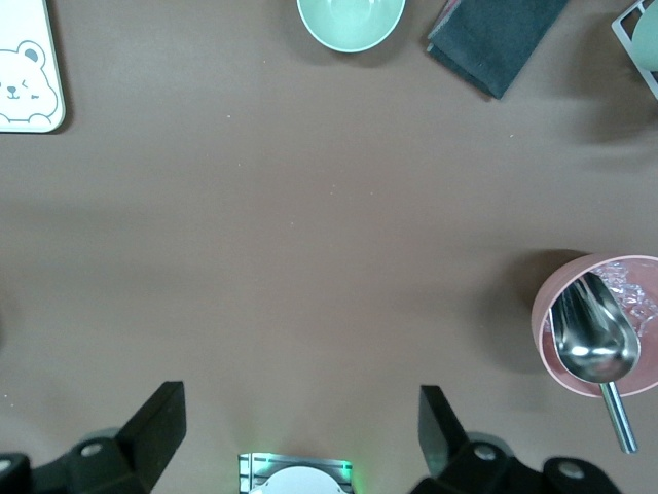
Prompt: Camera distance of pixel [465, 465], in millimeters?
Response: Close to 99 millimeters.

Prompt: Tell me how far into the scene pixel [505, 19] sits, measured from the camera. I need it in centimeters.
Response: Maybe 45.9 centimeters.

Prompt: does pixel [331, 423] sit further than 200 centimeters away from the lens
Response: No

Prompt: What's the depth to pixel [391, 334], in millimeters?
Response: Somewhere near 605 millimeters.

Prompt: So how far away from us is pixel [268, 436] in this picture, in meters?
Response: It's roughly 0.672 meters from the lens.

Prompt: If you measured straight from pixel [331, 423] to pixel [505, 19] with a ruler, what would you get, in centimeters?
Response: roughly 62.5 centimeters

